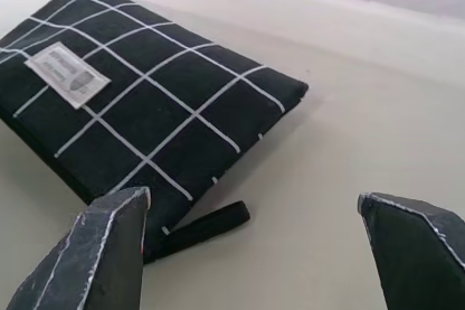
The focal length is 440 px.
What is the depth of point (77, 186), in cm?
21.2
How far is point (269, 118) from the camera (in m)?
0.215
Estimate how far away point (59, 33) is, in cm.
27.6
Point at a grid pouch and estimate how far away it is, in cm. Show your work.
Pixel: (119, 95)
Opposite edges: (56, 172), (189, 31)
Size in the image = √((189 − 56)² + (172 − 31)²) = 194 px
Real size ≈ 11.1 cm
Depth = focal length × real size / size in the image = 440 × 11.1 / 194 = 25.2 cm
